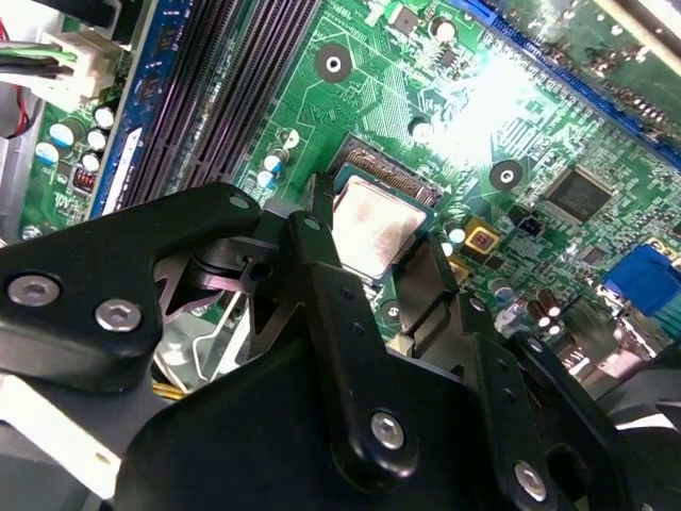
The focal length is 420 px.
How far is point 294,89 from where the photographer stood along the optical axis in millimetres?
142

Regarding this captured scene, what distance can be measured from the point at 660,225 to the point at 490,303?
0.07 meters

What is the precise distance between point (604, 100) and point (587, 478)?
0.11 meters

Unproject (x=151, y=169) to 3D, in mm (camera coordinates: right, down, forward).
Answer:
(-67, -29, 150)

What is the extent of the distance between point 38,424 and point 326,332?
0.152 feet

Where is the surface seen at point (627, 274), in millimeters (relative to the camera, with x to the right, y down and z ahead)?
(119, 9, 172)

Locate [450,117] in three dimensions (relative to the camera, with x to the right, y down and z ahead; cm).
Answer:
(3.9, -4.7, 14.6)

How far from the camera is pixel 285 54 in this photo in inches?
5.29

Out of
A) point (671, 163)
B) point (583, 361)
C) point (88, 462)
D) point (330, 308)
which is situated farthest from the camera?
point (583, 361)

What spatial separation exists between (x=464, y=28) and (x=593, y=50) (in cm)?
5.2

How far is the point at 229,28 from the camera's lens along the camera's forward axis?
12.9 cm

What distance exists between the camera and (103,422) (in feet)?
0.20

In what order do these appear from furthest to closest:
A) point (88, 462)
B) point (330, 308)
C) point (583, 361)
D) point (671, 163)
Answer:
1. point (583, 361)
2. point (671, 163)
3. point (330, 308)
4. point (88, 462)

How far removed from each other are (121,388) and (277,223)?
6.4cm

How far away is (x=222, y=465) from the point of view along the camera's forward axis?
5.5cm

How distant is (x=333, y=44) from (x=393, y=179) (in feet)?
0.17

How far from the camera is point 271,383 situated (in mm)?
70

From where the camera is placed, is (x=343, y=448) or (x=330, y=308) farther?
(x=330, y=308)

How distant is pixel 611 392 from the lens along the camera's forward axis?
14.3cm

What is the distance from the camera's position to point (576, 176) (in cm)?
15.6

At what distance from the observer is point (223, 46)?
132 millimetres

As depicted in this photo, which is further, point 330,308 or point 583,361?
point 583,361

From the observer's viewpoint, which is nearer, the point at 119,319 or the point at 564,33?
the point at 119,319
